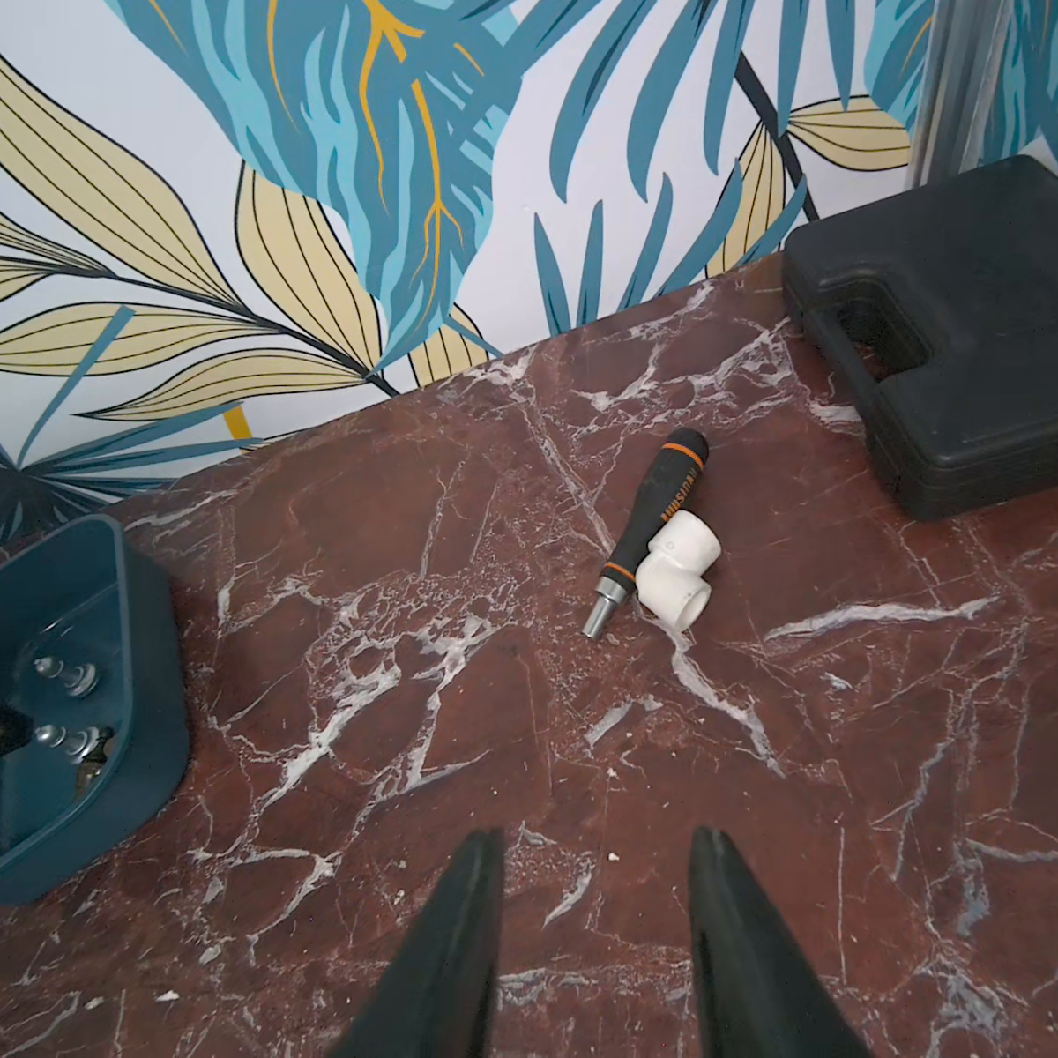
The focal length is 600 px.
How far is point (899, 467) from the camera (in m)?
0.36
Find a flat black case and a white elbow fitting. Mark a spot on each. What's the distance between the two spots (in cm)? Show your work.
Flat black case: at (1022, 337), depth ≈ 35.1 cm
White elbow fitting: at (678, 570), depth ≈ 36.4 cm
Offset across the image ≈ 23.9 cm
Depth offset = 36.4 - 35.1 = 1.3 cm
Straight-line distance = sqrt(offset across the image^2 + depth offset^2) = sqrt(23.9^2 + 1.3^2) = 23.9 cm
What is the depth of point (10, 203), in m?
0.42
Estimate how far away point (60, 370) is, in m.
0.51
